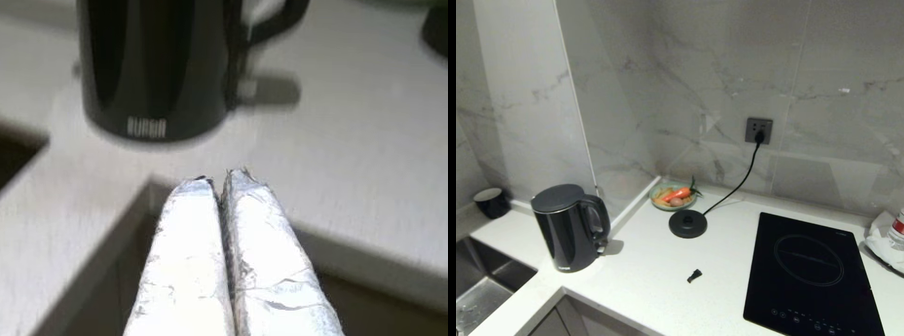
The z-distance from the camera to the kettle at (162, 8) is 19.1 inches.
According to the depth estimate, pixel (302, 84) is 25.3 inches from the camera.
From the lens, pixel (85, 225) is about 19.2 inches away.
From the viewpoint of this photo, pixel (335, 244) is 19.9 inches away.
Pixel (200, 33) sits 20.1 inches from the camera.
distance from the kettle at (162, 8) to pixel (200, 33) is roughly 1.5 inches
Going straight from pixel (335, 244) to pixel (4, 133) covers 12.5 inches.
